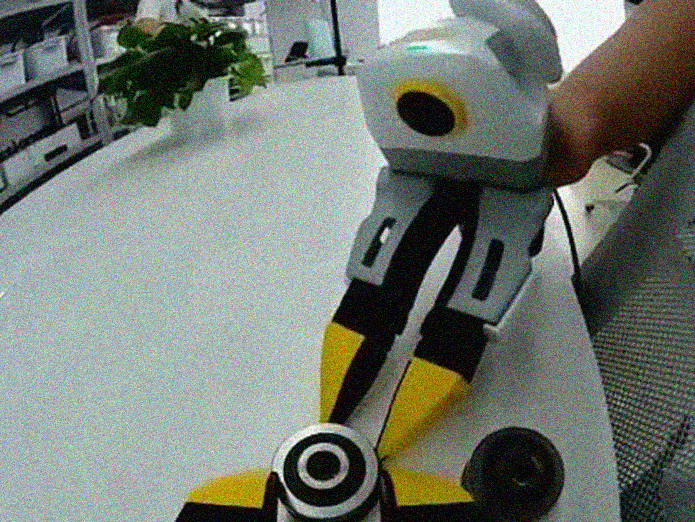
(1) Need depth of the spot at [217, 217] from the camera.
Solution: 13.6 inches
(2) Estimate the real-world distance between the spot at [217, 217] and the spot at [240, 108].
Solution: 32.3 inches
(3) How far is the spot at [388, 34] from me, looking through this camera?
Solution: 171.3 inches
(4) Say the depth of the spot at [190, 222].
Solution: 13.5 inches
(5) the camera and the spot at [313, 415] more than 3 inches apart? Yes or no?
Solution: Yes
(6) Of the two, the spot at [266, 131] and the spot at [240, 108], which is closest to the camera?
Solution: The spot at [266, 131]
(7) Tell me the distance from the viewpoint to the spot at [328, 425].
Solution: 5.2 inches
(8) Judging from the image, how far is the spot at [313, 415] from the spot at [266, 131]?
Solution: 24.2 inches
